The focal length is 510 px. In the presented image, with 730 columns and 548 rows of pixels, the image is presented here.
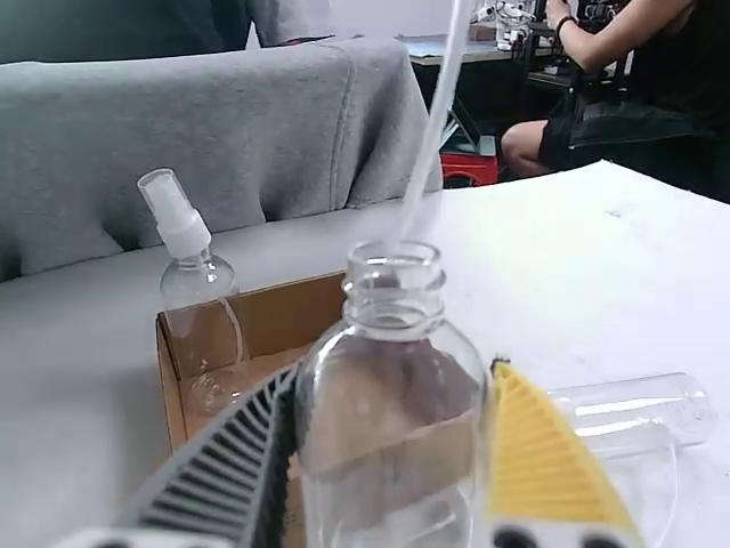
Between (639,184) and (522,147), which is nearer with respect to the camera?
(639,184)

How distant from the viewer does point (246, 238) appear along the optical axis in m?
0.527

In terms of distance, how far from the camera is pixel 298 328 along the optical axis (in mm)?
359

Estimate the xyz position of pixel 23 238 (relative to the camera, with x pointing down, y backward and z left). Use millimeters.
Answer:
(-34, -448, 296)

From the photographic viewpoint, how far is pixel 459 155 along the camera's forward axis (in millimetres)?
1460

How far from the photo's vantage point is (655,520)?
0.247 meters

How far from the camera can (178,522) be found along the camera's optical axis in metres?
0.077

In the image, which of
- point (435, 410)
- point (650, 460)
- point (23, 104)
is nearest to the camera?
point (435, 410)

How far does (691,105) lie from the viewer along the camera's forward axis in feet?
3.709

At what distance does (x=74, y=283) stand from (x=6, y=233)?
67mm

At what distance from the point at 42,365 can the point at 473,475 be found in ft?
1.179

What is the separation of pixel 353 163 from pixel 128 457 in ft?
1.129

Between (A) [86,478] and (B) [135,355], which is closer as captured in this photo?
(A) [86,478]

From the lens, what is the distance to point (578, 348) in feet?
1.182

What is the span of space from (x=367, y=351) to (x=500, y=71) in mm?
1787

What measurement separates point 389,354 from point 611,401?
10.12 inches

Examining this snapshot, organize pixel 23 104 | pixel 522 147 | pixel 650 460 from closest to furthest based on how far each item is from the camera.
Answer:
pixel 650 460 < pixel 23 104 < pixel 522 147

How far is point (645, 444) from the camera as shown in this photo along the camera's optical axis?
0.284m

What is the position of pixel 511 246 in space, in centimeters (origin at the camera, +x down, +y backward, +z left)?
(-3.0, -48.9, -13.9)

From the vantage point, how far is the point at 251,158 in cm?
47.6

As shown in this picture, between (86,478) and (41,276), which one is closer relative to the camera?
(86,478)

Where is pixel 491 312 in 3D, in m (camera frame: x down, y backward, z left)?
(0.027, -0.402, -0.098)

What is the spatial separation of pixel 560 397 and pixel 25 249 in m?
0.455
